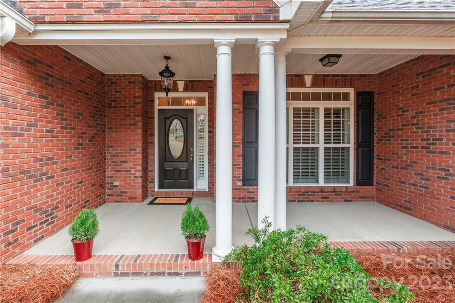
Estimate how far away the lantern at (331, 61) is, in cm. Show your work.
Endpoints: (318, 60), (339, 60)
Real span ≈ 37.0 cm
Span in the image = 339 - 318 = 21 px
Focal length ≈ 200 px
Distance from the camera = focal length · real span / span in the image = 200 · 37.0 / 21 = 352.4 cm
